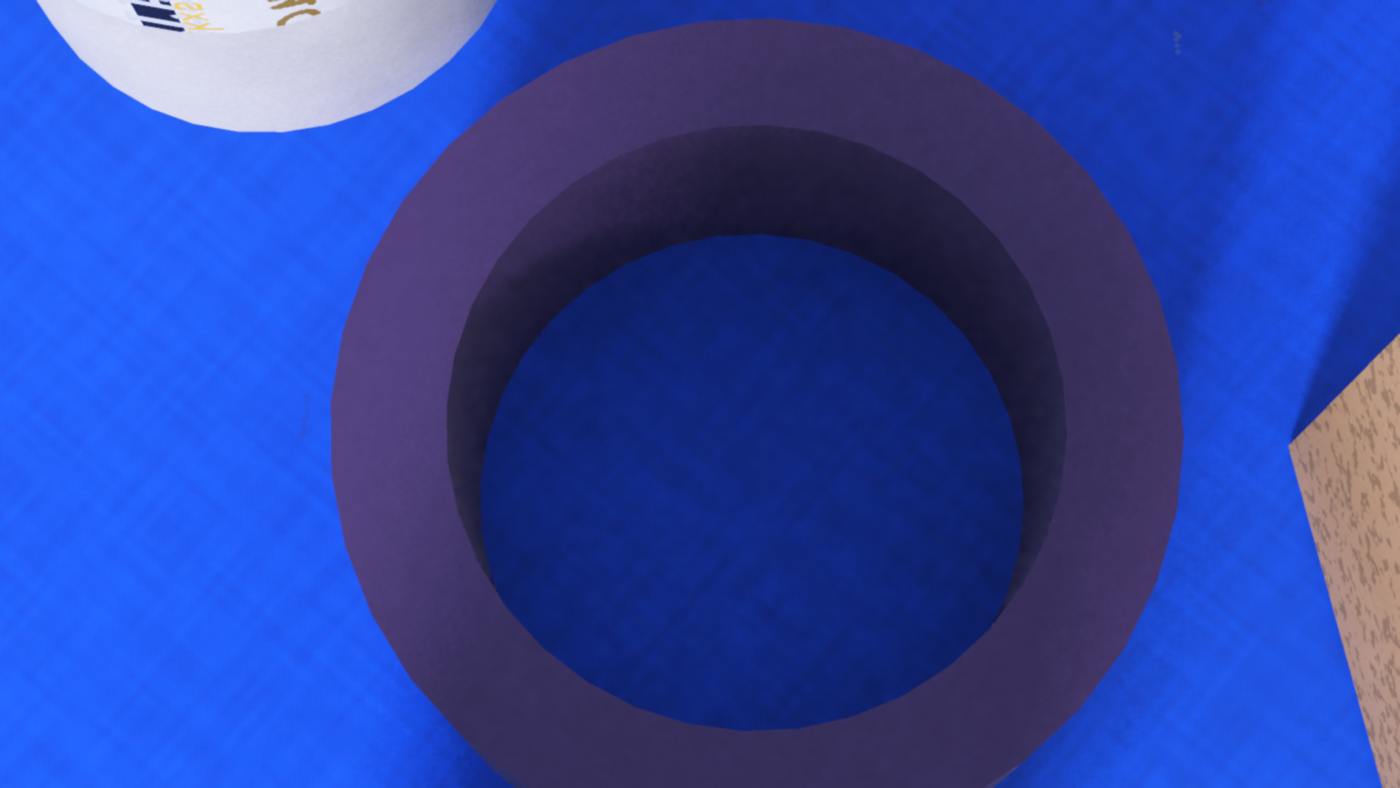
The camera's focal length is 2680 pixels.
Checking: how far is the surface at column 1348, row 557 from the surface at column 175, row 347?
(A) 0.321 m (B) 0.165 m
(B)
What's the camera's distance to the surface at column 1164, row 485?
(A) 0.150 m (B) 0.325 m
(B)
Please compare the surface at column 175, row 347 and the surface at column 1001, row 671 and say which is nearer to the camera.
(A) the surface at column 1001, row 671 (B) the surface at column 175, row 347
(A)
distance camera the surface at column 1348, row 557
(A) 0.356 m (B) 0.630 m (C) 0.201 m
(A)
Along the viewing direction, how far away is the surface at column 652, row 14?
(A) 3.599 m (B) 1.717 m (C) 0.391 m (D) 0.819 m
(C)
What is the true 3D distance from the surface at column 652, row 14 to the surface at column 772, row 177?
(A) 0.021 m (B) 0.031 m (C) 0.046 m (D) 0.069 m
(C)
Let me know the depth of the surface at column 772, row 177.
(A) 0.357 m (B) 0.143 m (C) 0.563 m (D) 0.226 m
(A)
How far is the surface at column 1001, row 671 located from the surface at column 801, row 772?
(A) 0.012 m (B) 0.027 m
(B)
